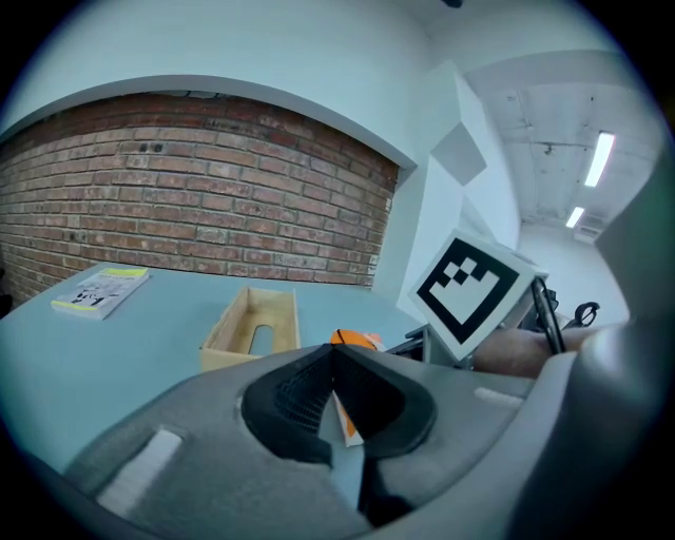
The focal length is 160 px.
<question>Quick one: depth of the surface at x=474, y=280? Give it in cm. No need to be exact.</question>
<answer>It's roughly 8 centimetres from the lens.</answer>
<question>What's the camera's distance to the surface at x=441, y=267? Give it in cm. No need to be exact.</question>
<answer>About 10 centimetres.</answer>
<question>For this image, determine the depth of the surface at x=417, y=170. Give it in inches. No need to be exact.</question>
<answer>Around 26 inches.</answer>
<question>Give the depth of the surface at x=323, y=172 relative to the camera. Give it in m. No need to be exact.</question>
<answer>The surface at x=323, y=172 sits about 0.61 metres away.</answer>
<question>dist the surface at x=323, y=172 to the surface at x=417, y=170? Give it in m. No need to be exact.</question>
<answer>Straight line: 0.47 metres.</answer>
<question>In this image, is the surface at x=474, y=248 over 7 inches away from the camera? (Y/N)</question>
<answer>N</answer>
